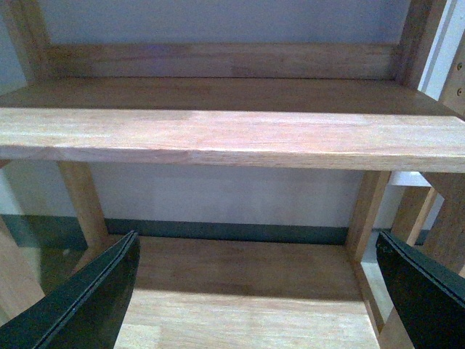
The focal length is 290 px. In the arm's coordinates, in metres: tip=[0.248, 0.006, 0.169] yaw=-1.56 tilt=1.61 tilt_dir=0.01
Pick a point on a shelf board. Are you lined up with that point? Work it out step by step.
Shelf board: at (219, 134)
Where the gripper would land if lowered straight down: (254, 341)
Error right in the picture: about -0.026 m
Error up in the picture: about 0.220 m
Picture right, in the arm's axes = (cos(yaw), sin(yaw)) = (cos(-1.56), sin(-1.56)) = (0.011, -1.000)
Picture up, in the arm's axes = (-sin(yaw), cos(yaw)) = (1.000, 0.011)
Move = error right * picture right + error up * picture up = -0.026 * (0.011, -1.000) + 0.220 * (1.000, 0.011) = (0.220, 0.028) m
Target = tip + move = (0.248, 0.006) + (0.220, 0.028) = (0.468, 0.034) m
Length of the move = sqrt(0.220^2 + 0.028^2) = 0.222 m
Lined up (within 0.02 m)? 0.222 >= 0.02, so no
